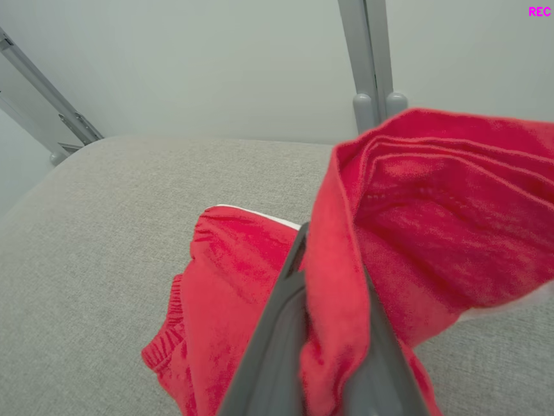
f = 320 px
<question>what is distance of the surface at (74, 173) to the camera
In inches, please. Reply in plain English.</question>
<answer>Around 20.6 inches.</answer>
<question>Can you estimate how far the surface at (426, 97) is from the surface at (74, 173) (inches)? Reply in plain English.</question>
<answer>They're about 23.7 inches apart.</answer>
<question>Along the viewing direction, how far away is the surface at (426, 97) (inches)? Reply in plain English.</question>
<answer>Looks like 21.4 inches.</answer>
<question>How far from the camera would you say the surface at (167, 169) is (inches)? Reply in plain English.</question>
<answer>Roughly 16.9 inches.</answer>
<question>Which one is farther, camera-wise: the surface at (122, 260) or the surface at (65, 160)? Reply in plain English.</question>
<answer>The surface at (65, 160) is deeper.</answer>
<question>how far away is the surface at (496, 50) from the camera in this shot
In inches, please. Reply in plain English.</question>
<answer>The surface at (496, 50) sits about 16.9 inches away.</answer>
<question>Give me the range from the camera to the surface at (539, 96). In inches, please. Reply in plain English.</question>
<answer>The depth is 17.6 inches.</answer>
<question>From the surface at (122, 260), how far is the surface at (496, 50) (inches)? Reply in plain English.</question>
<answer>About 22.3 inches apart.</answer>
